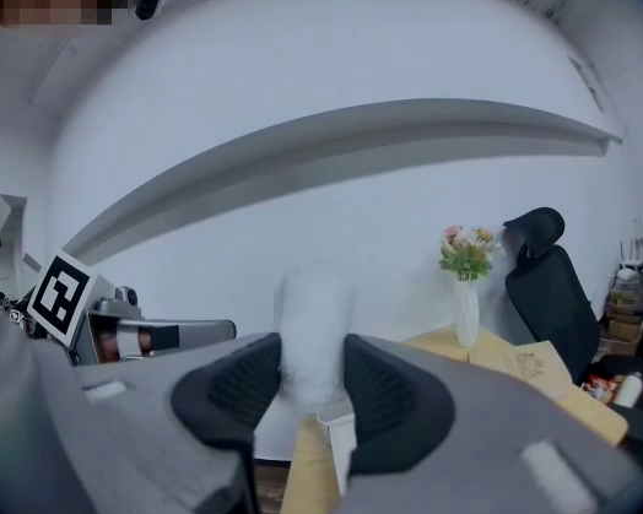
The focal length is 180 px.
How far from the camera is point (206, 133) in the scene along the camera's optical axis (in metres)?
0.453

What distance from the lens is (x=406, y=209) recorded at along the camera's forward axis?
607mm

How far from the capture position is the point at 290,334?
10.8 cm

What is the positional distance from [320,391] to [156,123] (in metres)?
0.944

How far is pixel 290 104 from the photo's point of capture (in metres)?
0.436

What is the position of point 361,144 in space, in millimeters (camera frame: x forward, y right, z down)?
(600, 149, -408)

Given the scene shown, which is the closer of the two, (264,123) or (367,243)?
(264,123)

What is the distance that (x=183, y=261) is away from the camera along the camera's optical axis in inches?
25.56

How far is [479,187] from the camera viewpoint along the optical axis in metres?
0.589

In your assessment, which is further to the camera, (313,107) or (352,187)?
(352,187)

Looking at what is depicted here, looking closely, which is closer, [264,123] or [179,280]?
[264,123]

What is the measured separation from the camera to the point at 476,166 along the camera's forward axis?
0.584 meters

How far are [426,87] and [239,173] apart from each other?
712 millimetres

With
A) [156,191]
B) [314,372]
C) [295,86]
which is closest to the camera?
[314,372]

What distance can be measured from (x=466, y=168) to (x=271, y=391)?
891 millimetres

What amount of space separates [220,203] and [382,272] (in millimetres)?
646

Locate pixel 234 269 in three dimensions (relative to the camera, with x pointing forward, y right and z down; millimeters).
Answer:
(642, -317, 48)

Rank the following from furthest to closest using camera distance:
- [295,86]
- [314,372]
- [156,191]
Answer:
[156,191], [295,86], [314,372]

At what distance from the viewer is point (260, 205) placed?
2.051ft

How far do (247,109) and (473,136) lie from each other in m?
0.891

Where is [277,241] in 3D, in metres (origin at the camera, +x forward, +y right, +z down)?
(0.630, -0.151, -0.055)

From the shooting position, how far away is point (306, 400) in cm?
10.5

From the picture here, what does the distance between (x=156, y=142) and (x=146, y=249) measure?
476mm
